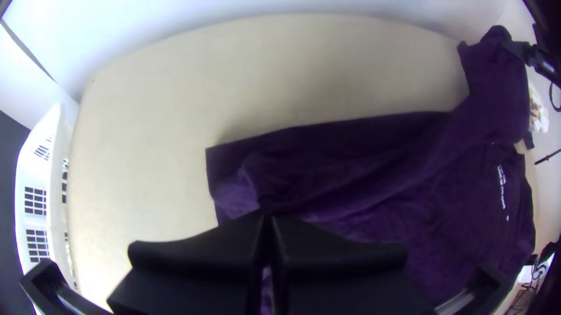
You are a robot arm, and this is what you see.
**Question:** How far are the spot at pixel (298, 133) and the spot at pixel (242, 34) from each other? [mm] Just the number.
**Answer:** 178

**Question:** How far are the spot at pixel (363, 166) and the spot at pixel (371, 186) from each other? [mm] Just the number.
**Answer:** 21

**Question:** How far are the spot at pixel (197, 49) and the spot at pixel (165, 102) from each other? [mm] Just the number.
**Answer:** 94

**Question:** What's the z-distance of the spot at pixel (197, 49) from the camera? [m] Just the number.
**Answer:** 0.242

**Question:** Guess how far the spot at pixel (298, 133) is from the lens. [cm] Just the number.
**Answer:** 18.9

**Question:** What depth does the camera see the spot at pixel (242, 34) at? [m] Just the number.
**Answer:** 0.247

